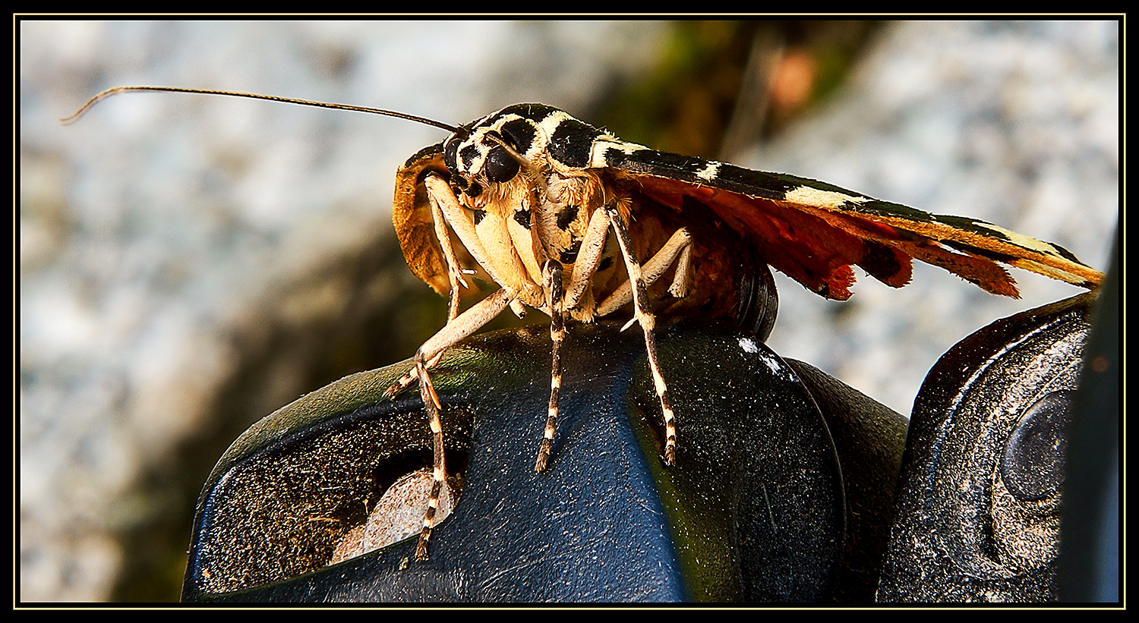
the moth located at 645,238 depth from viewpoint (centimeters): 6.6
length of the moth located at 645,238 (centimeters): 5.8
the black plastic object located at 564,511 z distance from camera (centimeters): 4.8
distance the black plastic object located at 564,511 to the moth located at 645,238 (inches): 0.9
